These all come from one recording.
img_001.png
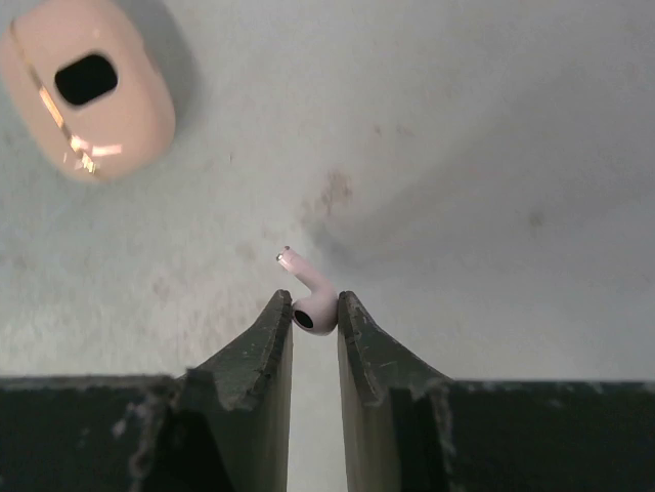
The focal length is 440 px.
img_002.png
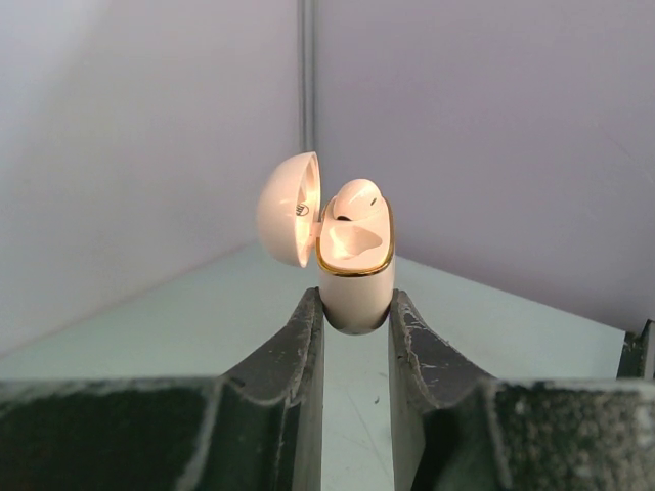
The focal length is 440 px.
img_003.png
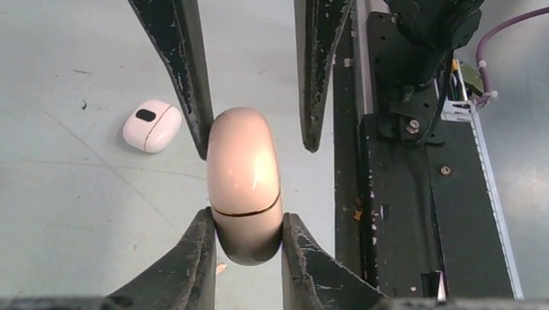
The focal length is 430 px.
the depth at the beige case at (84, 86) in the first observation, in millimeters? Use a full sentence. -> From the lens, the beige case at (84, 86) in the first observation is about 126 mm away.
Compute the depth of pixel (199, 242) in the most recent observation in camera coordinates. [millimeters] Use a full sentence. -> The distance between the lens and pixel (199, 242) in the most recent observation is 110 mm.
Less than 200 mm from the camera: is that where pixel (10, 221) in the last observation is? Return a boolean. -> False
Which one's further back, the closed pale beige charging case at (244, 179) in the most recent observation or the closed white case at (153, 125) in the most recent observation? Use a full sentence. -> Given the closed pale beige charging case at (244, 179) in the most recent observation and the closed white case at (153, 125) in the most recent observation, the farther one from the lens is the closed white case.
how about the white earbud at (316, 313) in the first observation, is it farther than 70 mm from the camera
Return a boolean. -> True
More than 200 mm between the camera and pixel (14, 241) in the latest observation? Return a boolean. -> True
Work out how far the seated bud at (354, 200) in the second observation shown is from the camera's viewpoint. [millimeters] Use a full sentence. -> Seen from the camera, the seated bud at (354, 200) in the second observation shown lies at a depth of 135 mm.
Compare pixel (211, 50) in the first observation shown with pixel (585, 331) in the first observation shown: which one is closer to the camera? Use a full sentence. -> From the camera's viewpoint, the closer of pixel (211, 50) in the first observation shown and pixel (585, 331) in the first observation shown is pixel (211, 50) in the first observation shown.
